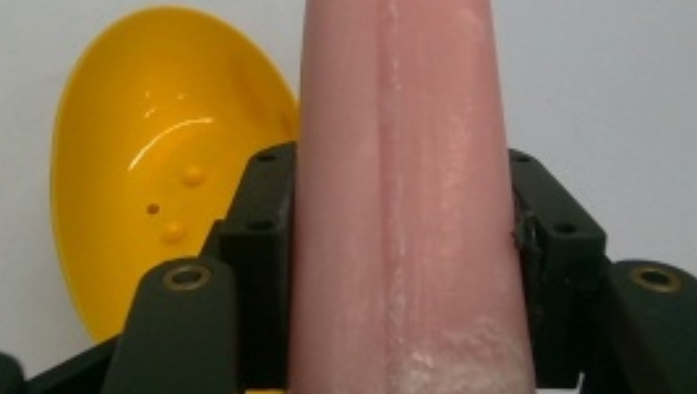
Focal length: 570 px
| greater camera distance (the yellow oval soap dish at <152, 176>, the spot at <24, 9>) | spot at <24, 9> |
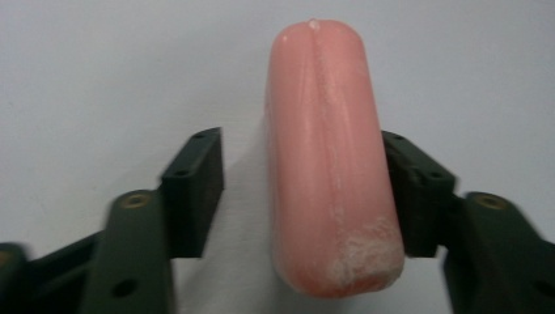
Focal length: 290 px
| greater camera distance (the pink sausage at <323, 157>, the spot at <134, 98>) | spot at <134, 98> |
